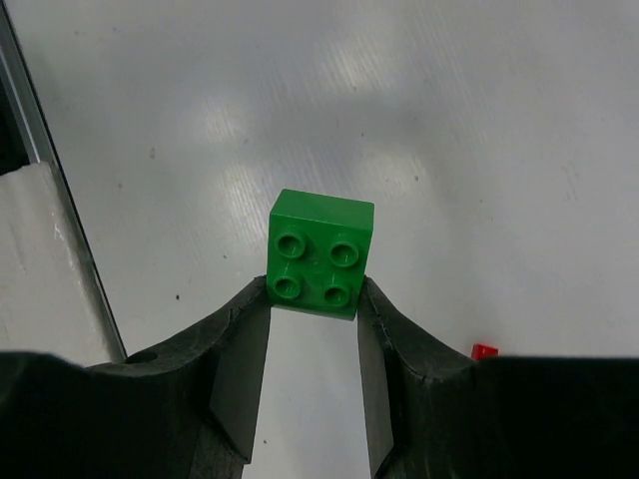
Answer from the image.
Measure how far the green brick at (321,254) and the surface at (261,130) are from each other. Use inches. About 8.9 in
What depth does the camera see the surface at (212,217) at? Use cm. About 32.7 cm
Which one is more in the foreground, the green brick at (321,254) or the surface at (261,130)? The green brick at (321,254)
